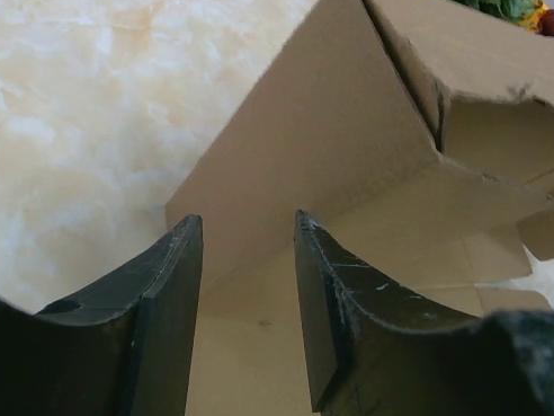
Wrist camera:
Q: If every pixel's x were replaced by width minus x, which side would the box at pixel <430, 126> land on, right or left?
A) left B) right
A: A) left
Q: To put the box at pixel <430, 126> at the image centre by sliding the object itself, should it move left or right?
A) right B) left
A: B) left
